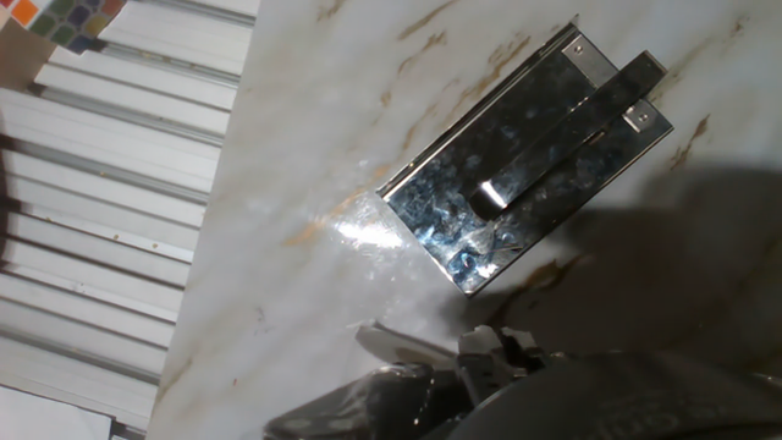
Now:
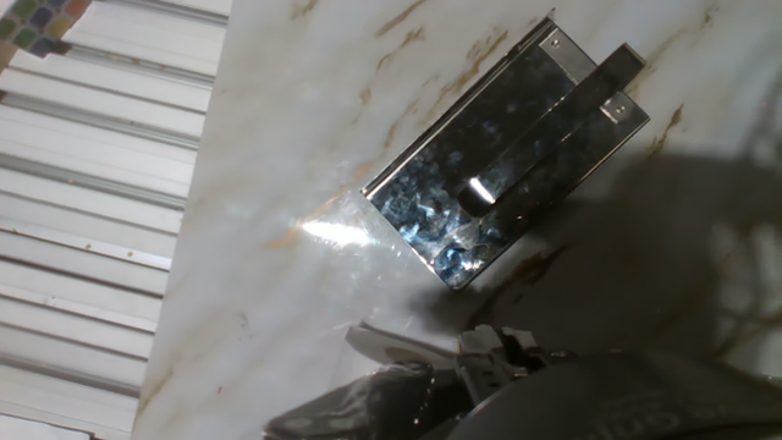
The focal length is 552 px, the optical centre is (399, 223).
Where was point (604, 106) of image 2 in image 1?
[626, 114]
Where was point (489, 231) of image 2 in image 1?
[504, 236]
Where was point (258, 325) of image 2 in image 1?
[274, 320]
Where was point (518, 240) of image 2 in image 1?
[534, 246]
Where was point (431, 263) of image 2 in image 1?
[445, 266]
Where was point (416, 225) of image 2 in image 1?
[431, 228]
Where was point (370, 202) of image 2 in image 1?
[387, 203]
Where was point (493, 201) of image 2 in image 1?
[504, 205]
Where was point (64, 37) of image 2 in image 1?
[100, 35]
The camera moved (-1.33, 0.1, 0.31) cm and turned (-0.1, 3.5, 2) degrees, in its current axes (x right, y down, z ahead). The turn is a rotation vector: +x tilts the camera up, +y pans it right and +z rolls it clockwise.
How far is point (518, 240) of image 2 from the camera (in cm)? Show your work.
Match in image 1: (534, 246)
Lens distortion: small
Without the rotation = (534, 246) rotated by (0.1, -3.5, -2) degrees = (499, 241)
Disparity in x = 499 - 518 = -19 px
Pixels from centre = 499 - 399 = 100 px
Depth = (focal length * move right - pixels from centre * move ahead) / disparity = (552 * (-1.33) - 100 * 0.31) / (-19) = (-734.16 - 31) / (-19) = -765.16 / (-19) = 40.3 cm
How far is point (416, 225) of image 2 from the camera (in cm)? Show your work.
Match in image 1: (431, 228)
Lens distortion: small
Without the rotation = (431, 228) rotated by (0.1, -3.5, -2) degrees = (397, 226)
Disparity in x = 397 - 416 = -19 px
Pixels from centre = 397 - 399 = -2 px
Depth = (focal length * move right - pixels from centre * move ahead) / disparity = (552 * (-1.33) - (-2) * 0.31) / (-19) = (-734.16 - (-0.62)) / (-19) = -733.54 / (-19) = 38.6 cm
